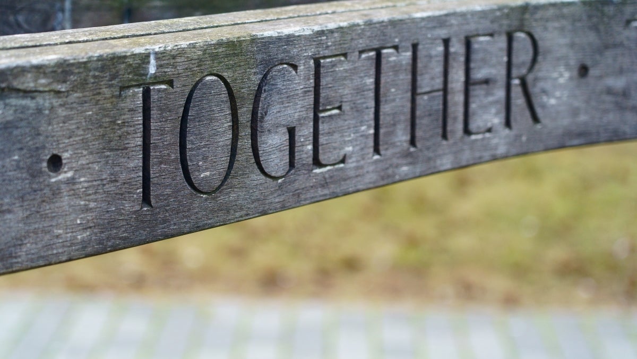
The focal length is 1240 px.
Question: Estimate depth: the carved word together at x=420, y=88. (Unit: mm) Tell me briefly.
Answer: Approximately 774mm.

